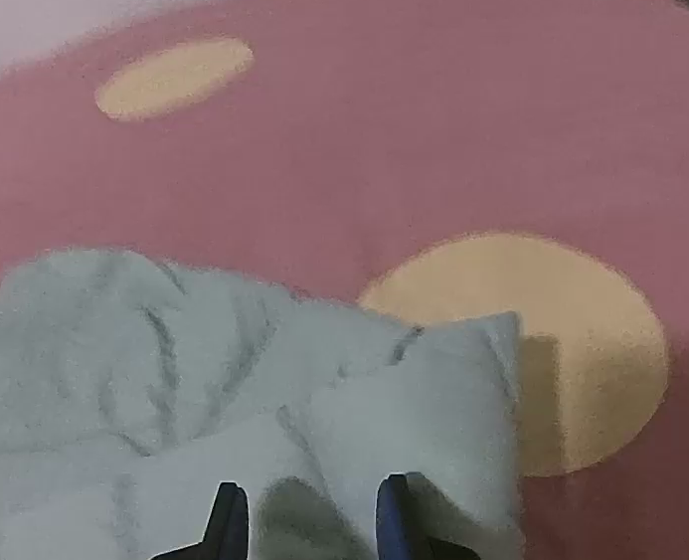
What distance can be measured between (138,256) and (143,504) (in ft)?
0.35

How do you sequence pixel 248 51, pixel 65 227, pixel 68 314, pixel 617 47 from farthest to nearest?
pixel 248 51 → pixel 617 47 → pixel 65 227 → pixel 68 314

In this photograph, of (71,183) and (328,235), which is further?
(71,183)

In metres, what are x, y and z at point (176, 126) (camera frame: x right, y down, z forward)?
(-0.092, -0.087, 0.324)

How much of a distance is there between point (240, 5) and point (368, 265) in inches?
12.94

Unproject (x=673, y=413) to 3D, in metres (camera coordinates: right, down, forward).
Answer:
(0.098, 0.036, 0.159)

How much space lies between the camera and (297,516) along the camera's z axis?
141mm

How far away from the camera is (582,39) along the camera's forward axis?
13.05 inches

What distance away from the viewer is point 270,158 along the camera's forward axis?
0.929ft

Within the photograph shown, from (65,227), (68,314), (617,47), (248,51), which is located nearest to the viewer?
(68,314)

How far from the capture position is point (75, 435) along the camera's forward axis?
0.584 feet

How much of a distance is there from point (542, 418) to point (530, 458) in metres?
0.01

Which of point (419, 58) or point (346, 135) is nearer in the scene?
point (346, 135)

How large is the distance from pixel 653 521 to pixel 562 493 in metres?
0.03

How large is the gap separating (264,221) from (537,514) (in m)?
0.16

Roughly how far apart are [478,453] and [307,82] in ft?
0.83

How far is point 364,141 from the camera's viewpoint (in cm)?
28.0

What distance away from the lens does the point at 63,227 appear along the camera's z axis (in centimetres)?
27.7

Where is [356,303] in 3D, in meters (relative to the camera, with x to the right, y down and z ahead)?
(0.004, 0.008, 0.208)

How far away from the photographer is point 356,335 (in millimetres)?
182

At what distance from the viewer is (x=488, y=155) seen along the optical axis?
260 millimetres

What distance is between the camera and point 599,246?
0.21 meters

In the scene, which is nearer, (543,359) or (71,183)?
(543,359)
